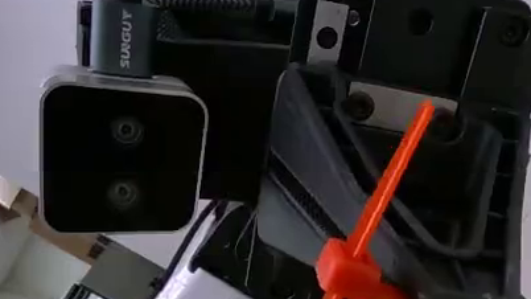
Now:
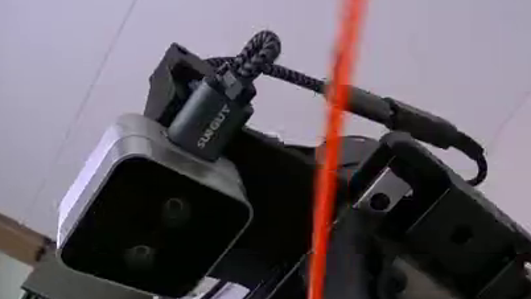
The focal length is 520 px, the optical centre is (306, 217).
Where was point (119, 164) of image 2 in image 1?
moved
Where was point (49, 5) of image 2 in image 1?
hidden
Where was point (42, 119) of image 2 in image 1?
hidden
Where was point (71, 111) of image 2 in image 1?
hidden
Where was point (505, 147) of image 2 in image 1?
out of view
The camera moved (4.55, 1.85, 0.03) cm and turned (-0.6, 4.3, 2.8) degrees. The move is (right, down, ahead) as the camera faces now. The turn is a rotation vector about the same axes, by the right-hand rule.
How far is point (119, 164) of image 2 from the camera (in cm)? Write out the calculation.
Same point in image 1: it moved, so can't triangulate
Depth ≈ 12.9 cm
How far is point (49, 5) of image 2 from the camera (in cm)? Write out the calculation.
Same point in image 1: hidden, so can't triangulate
Depth ≈ 73.9 cm
